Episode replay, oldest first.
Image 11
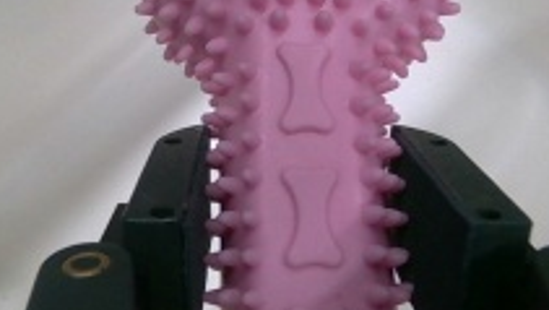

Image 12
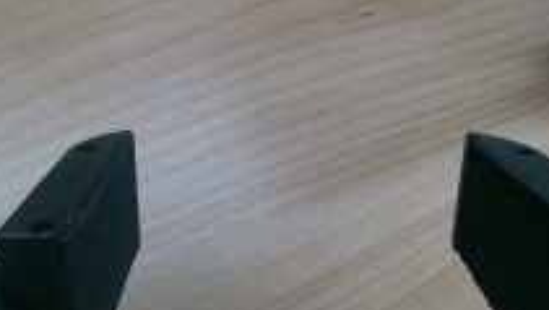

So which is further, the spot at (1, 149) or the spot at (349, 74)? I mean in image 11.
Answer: the spot at (1, 149)
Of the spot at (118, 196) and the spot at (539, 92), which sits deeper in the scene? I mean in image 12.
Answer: the spot at (539, 92)
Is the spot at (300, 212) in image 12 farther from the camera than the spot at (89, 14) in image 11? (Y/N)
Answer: N
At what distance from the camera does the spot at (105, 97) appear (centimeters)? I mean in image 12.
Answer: 17.9 cm
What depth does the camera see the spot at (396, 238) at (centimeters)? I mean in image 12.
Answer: 18.3 cm
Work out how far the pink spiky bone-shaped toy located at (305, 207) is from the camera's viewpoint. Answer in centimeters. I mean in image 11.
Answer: 7.6 cm
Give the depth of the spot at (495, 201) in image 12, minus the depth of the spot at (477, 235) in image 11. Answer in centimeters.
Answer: 2.1 cm
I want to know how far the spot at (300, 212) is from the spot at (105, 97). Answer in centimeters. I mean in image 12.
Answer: 7.2 cm
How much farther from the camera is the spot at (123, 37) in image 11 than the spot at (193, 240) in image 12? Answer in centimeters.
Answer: 6.8 cm
